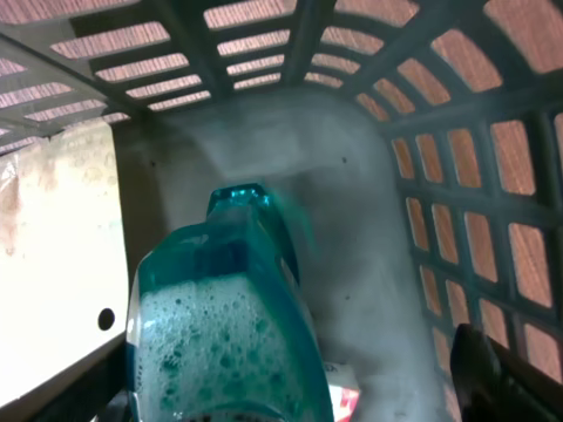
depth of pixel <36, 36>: 8.5cm.
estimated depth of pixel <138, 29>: 9.3cm.
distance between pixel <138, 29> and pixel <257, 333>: 7.6cm.
